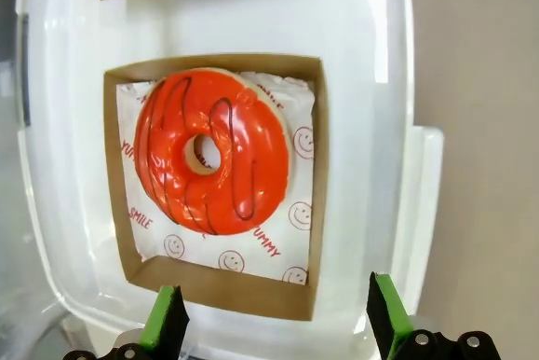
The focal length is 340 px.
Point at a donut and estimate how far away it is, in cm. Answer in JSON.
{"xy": [254, 158], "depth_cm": 16.3}
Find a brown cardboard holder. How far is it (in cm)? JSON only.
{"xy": [222, 292], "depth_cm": 21.1}
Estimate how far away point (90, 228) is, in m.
0.271
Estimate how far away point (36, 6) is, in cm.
21.9
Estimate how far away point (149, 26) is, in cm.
20.3
